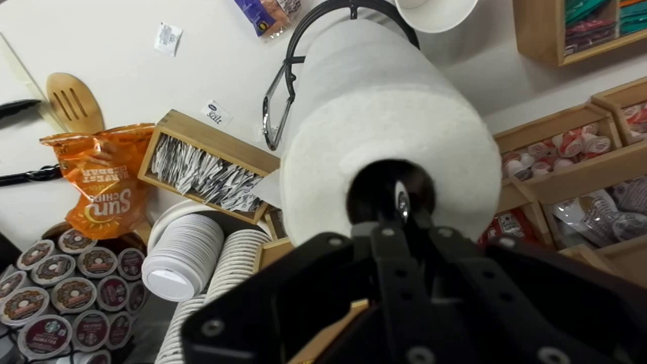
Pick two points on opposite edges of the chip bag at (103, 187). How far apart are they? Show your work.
True size ≈ 14.7 cm
Opposite edges: (97, 133), (110, 238)
Apparent size = √((110 − 97)² + (238 − 133)²) = 106 px
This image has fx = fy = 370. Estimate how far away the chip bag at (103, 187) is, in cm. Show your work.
Depth = focal length × true size ÷ apparent size = 370 × 14.7 ÷ 106 = 51.3 cm
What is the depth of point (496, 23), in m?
0.486
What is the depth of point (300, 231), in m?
0.178
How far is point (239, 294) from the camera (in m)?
0.095
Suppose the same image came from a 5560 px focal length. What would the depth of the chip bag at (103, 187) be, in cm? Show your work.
Depth = focal length × true size ÷ apparent size = 5560 × 14.7 ÷ 106 = 771.1 cm
